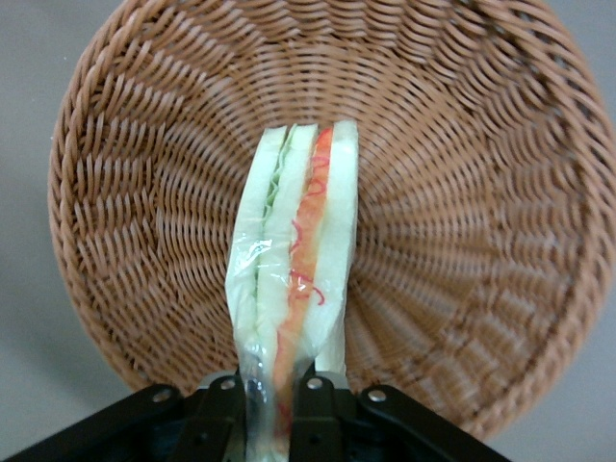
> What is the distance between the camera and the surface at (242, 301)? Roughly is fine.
The photo places the surface at (242, 301) at a depth of 14 cm.
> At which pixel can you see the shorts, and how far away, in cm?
No shorts in view, so I can't say.
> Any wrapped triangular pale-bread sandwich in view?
yes
